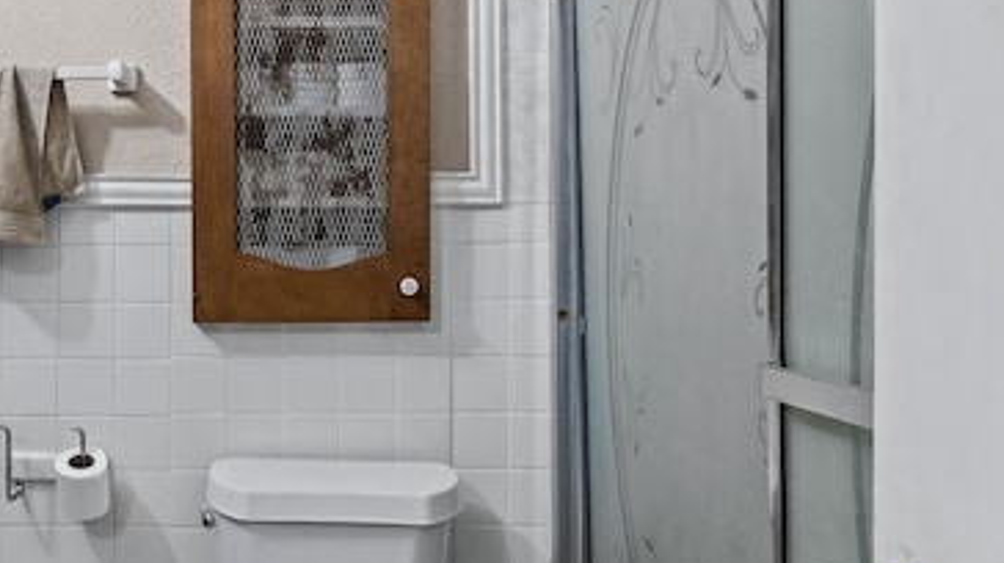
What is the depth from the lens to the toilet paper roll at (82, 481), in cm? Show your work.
Opposite edges: (76, 449), (76, 523)
True size across the view ≈ 12.1 cm
Size in the image = 523 - 449 = 74 px
Focal length ≈ 1010 px
Distance = focal length × true size / size in the image = 1010 × 12.1 / 74 = 165.1 cm
